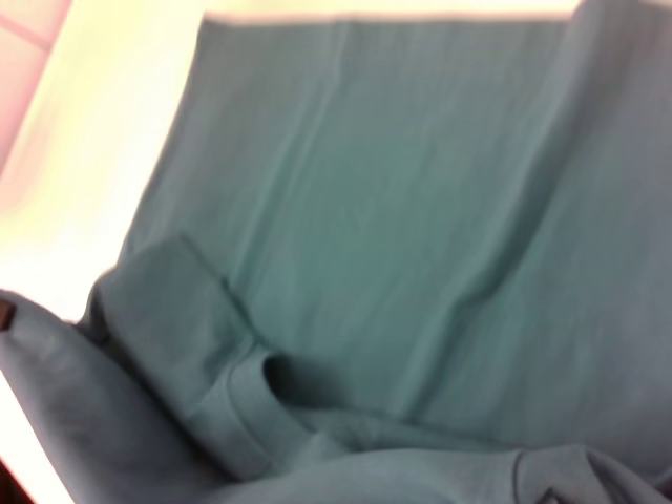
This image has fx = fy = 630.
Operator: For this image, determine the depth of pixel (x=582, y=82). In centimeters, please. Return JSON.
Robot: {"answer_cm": 33.9}
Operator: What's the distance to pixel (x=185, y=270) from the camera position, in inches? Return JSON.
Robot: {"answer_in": 19.5}
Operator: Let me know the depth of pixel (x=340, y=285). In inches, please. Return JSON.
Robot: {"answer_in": 15.8}
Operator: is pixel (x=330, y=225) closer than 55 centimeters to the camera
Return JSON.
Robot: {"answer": true}
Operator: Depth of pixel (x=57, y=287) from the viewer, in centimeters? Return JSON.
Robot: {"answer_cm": 65.6}
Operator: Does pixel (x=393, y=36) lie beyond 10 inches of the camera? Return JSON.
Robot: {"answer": true}
